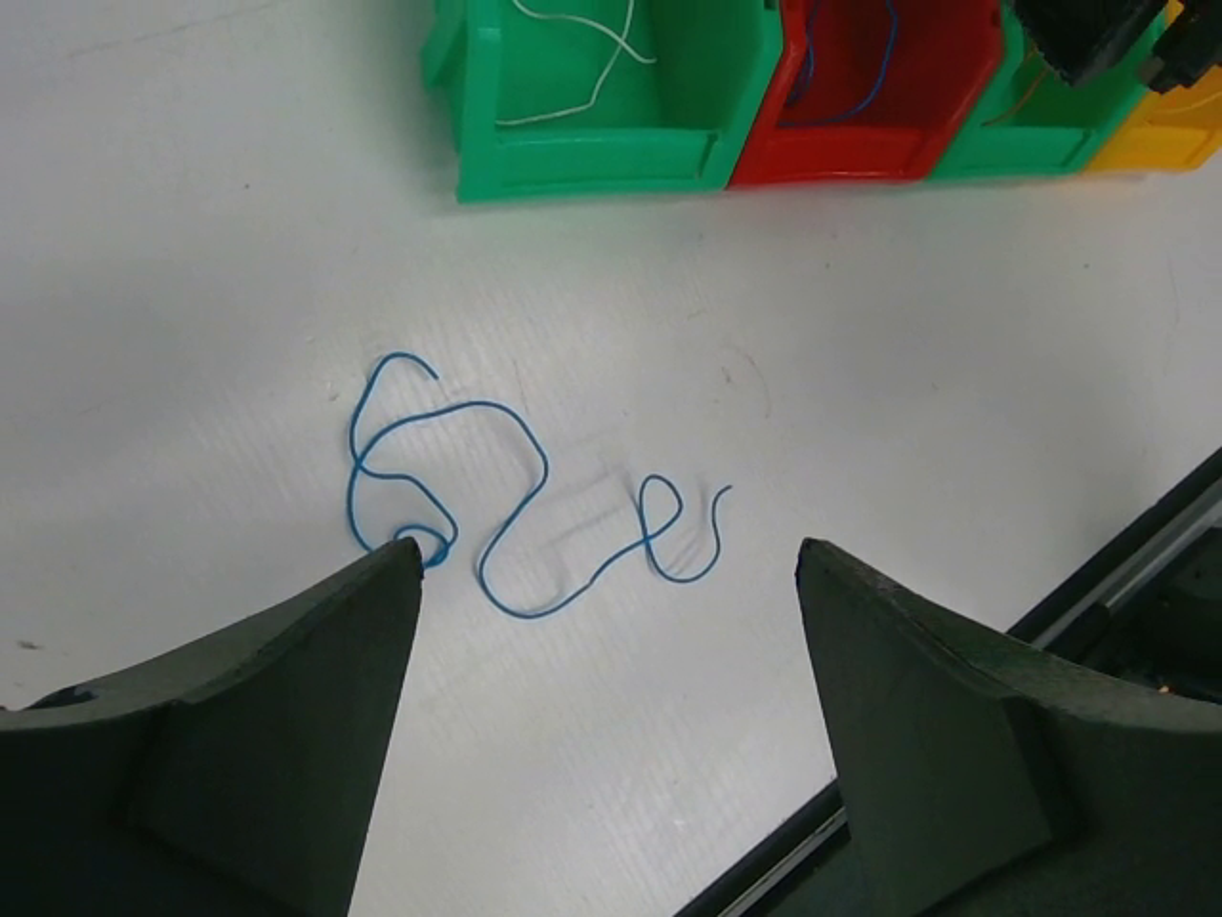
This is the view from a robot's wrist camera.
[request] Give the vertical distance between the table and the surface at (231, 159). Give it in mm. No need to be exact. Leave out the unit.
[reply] 0
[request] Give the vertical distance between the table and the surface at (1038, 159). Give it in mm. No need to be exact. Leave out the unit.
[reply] 34
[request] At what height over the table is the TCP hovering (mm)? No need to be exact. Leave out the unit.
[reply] 181
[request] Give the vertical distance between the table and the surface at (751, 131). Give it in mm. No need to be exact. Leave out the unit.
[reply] 51
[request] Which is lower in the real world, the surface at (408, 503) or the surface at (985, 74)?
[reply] surface at (408, 503)
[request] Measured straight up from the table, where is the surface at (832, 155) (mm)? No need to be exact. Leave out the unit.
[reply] 39
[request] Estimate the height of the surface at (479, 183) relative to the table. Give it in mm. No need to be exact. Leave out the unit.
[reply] 33
